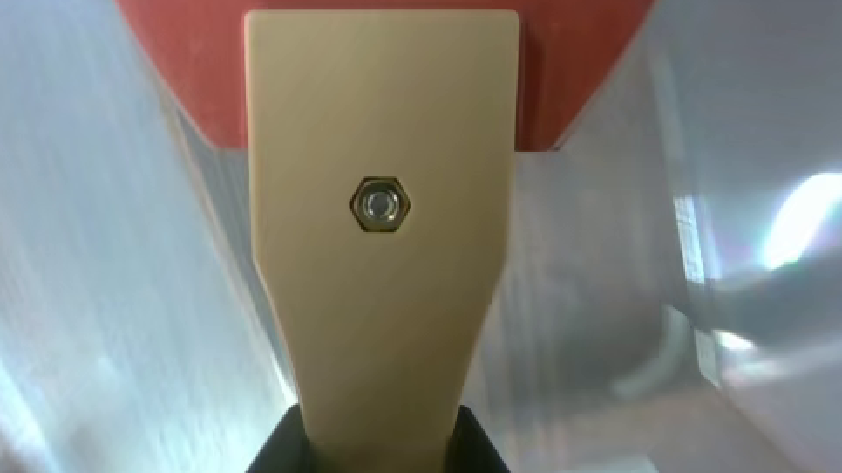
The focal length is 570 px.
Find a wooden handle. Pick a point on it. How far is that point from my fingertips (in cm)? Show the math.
Where the fingertips would meet: at (373, 431), depth ≈ 9.5 cm
Wooden handle: at (382, 84), depth ≈ 6.6 cm
Forward = object depth - fingertip depth = 6.6 - 9.5 = -2.9 cm
Right of the fingertips ≈ 0.1 cm
Down from the fingertips ≈ -5.1 cm
Distance = sqrt(forward^2 + right^2 + down^2) = sqrt((-2.9)^2 + 0.1^2 + (-5.1)^2) = 5.9 cm
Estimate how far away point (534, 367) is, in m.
0.219
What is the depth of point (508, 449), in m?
0.229
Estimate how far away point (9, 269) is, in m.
0.219
